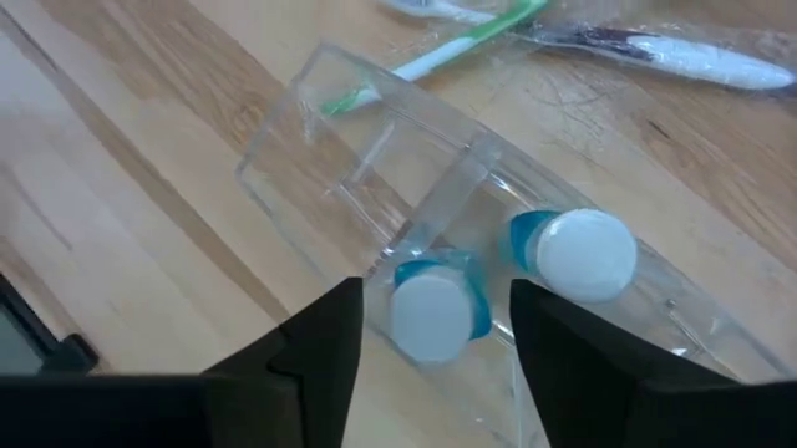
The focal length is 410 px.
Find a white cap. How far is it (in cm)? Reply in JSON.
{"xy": [430, 300], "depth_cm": 10.3}
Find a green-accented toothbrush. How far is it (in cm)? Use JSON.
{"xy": [416, 69], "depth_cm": 19.5}
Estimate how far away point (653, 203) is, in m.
0.17
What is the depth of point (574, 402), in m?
0.07
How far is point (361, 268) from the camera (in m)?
0.21
